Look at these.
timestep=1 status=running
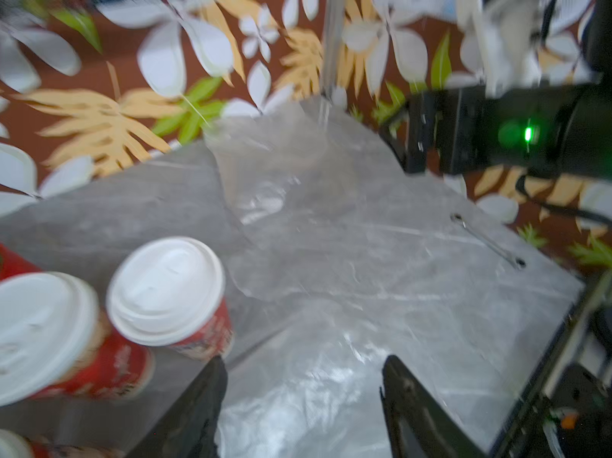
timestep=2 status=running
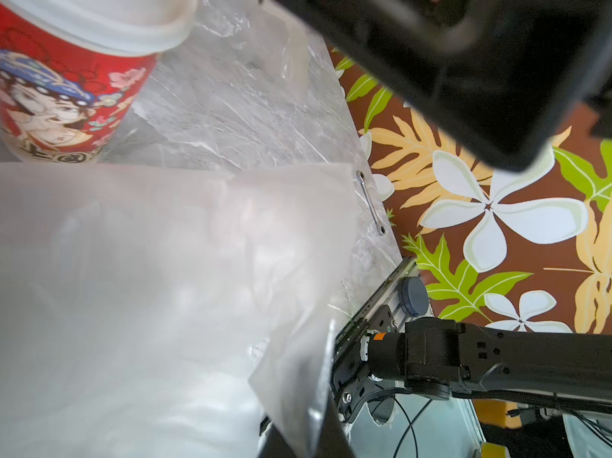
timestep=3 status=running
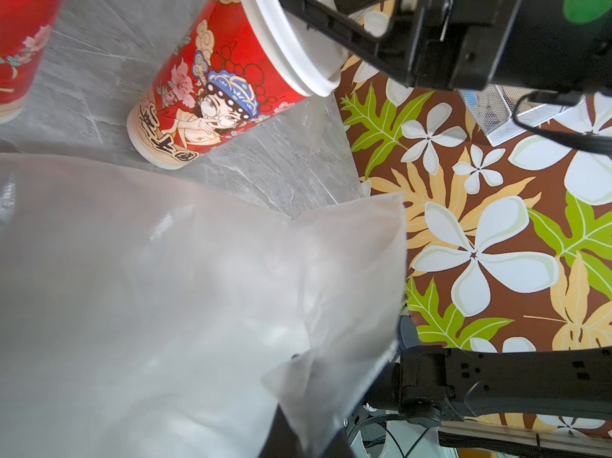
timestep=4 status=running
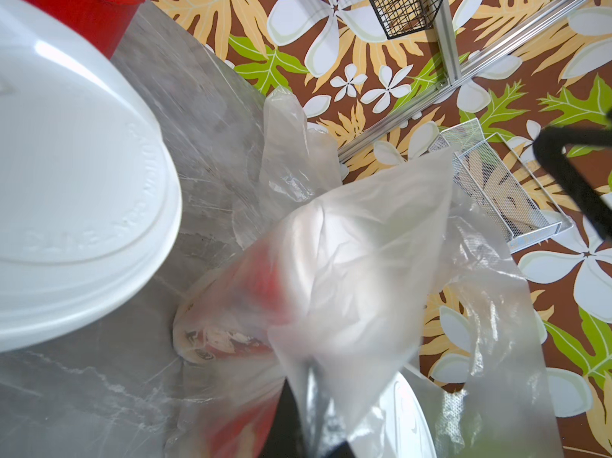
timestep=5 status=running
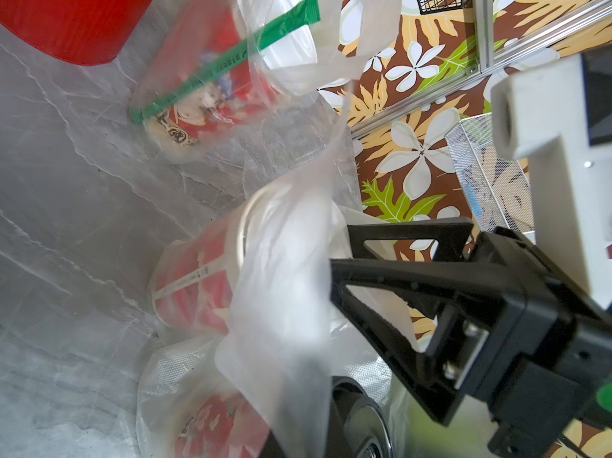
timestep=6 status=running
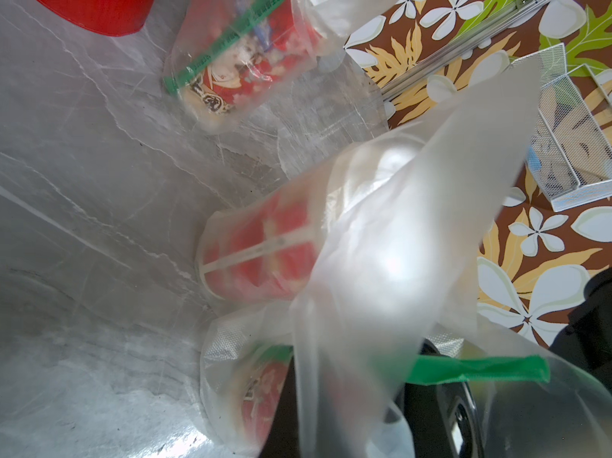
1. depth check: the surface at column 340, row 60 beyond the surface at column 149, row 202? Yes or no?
yes
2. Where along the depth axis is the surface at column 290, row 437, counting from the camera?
The surface at column 290, row 437 sits about 2.4 inches away.
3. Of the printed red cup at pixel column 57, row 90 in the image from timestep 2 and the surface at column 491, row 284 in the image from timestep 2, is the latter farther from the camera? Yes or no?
yes
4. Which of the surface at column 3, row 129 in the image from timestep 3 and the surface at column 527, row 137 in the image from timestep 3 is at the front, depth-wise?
The surface at column 3, row 129 in the image from timestep 3 sits closer.
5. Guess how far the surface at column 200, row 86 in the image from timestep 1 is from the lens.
The camera is 21.8 inches from the surface at column 200, row 86 in the image from timestep 1.
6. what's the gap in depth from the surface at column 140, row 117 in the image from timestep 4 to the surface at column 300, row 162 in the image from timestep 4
The surface at column 300, row 162 in the image from timestep 4 is 14.7 inches farther back.
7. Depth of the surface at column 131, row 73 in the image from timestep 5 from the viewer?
Somewhere near 10.8 inches.
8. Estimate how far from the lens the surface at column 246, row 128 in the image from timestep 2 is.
It's 14.0 inches away.
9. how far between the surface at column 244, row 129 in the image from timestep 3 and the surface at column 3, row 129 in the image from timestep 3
Around 6.9 inches.
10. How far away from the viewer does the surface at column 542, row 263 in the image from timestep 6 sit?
Somewhere near 21.7 inches.
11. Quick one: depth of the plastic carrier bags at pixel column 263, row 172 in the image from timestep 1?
About 17.6 inches.
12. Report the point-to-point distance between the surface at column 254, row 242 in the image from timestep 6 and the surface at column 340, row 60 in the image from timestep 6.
23.7 inches or so.
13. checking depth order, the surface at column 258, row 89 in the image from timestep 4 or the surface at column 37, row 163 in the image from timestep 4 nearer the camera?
The surface at column 37, row 163 in the image from timestep 4 is nearer.
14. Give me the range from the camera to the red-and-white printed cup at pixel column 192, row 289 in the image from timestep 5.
Around 7.1 inches.
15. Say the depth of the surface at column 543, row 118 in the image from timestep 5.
Its depth is about 3.9 inches.
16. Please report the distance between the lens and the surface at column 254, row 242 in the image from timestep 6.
Approximately 6.6 inches.
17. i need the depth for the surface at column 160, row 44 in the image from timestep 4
I'd estimate 15.0 inches.
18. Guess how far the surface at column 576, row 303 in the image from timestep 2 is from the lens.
Maybe 18.8 inches.
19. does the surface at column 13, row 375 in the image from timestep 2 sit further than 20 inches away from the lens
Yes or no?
no
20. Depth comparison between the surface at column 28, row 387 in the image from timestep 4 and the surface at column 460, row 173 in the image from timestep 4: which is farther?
The surface at column 460, row 173 in the image from timestep 4 is further.
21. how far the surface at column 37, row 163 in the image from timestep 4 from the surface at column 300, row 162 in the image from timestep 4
Around 16.3 inches.
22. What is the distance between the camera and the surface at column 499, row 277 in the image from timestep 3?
The camera is 22.0 inches from the surface at column 499, row 277 in the image from timestep 3.
